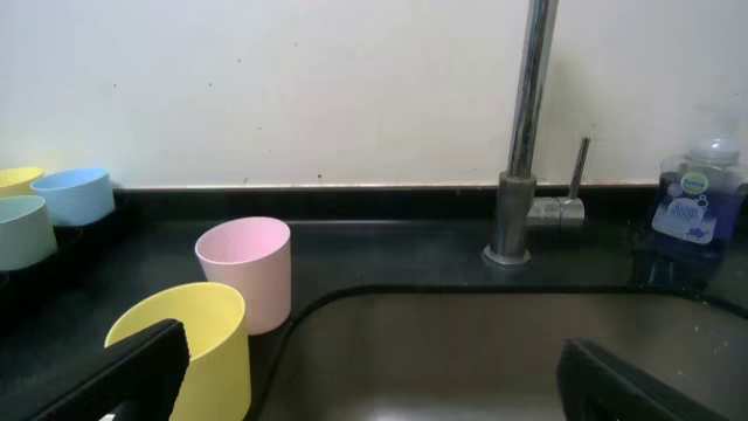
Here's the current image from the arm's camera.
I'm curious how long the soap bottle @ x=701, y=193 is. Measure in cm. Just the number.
13.4
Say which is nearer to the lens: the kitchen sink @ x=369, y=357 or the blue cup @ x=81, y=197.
kitchen sink
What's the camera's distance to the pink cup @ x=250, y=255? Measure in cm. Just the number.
34.5
